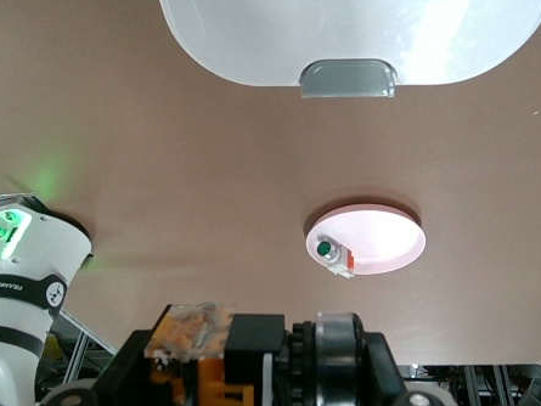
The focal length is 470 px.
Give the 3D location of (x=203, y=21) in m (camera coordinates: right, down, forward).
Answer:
(-0.041, -0.112, 0.288)

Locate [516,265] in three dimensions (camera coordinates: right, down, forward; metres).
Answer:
(0.412, 0.105, 0.776)

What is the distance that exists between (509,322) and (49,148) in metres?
0.91

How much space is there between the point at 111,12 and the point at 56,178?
309 mm

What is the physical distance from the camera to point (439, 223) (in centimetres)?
69.7

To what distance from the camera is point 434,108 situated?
523 millimetres

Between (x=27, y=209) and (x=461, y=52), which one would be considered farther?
(x=27, y=209)

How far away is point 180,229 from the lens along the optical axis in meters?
0.77

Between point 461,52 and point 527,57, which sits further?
point 527,57

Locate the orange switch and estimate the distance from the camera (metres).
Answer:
[199,359], 0.132 metres

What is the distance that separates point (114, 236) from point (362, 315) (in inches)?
20.29

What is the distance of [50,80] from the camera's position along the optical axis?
0.54 m

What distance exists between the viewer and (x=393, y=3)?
10.56 inches

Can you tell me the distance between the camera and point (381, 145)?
1.891 ft

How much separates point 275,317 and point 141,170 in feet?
1.78

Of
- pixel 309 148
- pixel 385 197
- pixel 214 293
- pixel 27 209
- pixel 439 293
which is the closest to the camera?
pixel 309 148

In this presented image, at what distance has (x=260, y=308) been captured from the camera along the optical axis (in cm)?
98.2

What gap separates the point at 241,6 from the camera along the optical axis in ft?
0.91
